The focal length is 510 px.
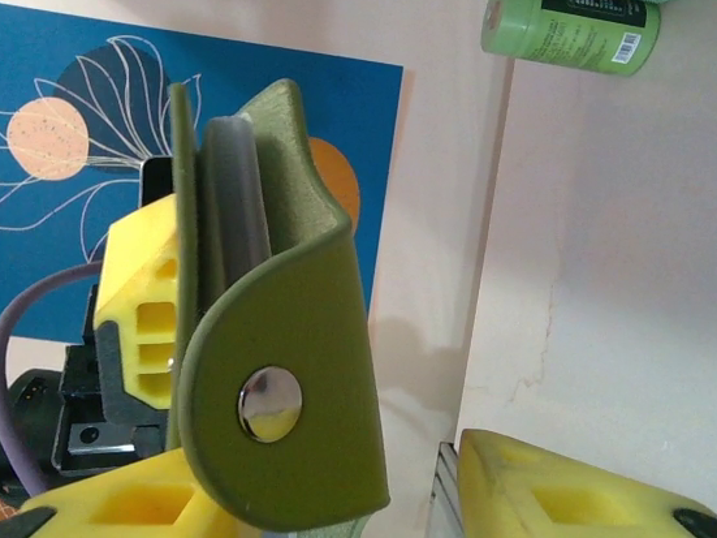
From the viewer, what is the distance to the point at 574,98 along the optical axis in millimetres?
449

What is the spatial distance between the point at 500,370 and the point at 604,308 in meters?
0.194

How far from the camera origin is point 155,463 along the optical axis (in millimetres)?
76

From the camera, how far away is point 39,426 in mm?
227

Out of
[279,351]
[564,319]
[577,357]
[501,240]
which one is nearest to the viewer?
[279,351]

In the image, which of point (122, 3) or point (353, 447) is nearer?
point (353, 447)

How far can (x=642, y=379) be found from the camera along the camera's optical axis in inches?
12.19

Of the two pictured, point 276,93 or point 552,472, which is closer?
point 552,472

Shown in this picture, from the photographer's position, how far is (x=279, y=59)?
64.8cm

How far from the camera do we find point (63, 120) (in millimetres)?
639

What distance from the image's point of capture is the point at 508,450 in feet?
0.270

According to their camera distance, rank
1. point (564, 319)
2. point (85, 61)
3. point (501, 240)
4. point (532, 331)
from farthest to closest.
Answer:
1. point (85, 61)
2. point (501, 240)
3. point (532, 331)
4. point (564, 319)

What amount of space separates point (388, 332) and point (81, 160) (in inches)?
17.89

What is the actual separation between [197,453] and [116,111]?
683 millimetres

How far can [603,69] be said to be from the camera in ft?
1.181

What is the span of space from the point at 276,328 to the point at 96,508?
0.106 ft

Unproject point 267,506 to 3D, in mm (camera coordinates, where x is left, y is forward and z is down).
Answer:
(12, 66, 31)

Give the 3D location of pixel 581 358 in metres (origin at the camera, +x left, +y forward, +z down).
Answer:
(-0.166, 0.382, 0.067)

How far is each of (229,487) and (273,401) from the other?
1.2 cm

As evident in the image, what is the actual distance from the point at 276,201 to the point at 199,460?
47 millimetres

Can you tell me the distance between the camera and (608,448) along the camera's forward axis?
1.096ft

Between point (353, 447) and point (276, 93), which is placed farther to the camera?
point (276, 93)

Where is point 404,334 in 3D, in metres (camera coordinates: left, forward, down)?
(-0.061, 0.693, 0.088)
